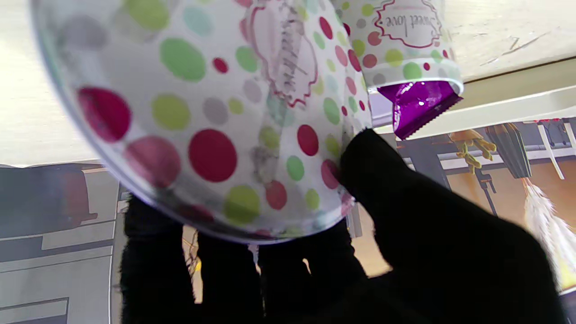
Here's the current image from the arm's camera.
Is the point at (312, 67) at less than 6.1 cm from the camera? no
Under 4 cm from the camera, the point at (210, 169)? no
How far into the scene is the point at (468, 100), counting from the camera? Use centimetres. 33.3 cm
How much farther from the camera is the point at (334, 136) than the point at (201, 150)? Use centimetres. 3.7 cm
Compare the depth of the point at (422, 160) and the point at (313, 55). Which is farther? the point at (422, 160)
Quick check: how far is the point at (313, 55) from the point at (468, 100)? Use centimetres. 33.6 cm
